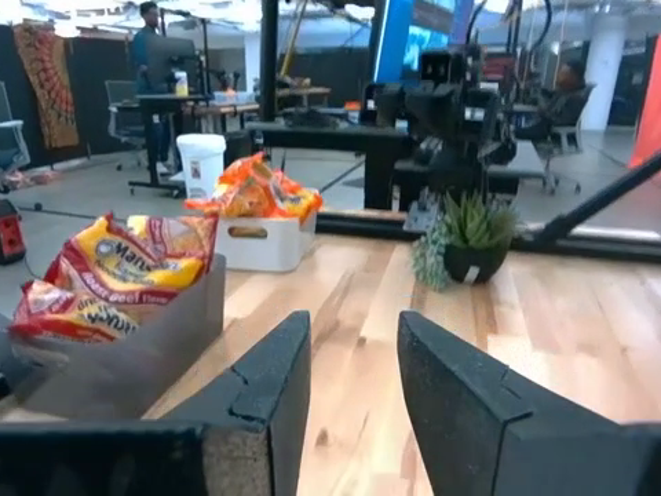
Quick one: depth of the point at (562,43) (m)? Digits only. 4.741
i need the depth for the point at (641,33)
In m, please. Digits only. 4.781
Say which is nearer to the lens: the point at (380,455) or the point at (156,201). point at (380,455)
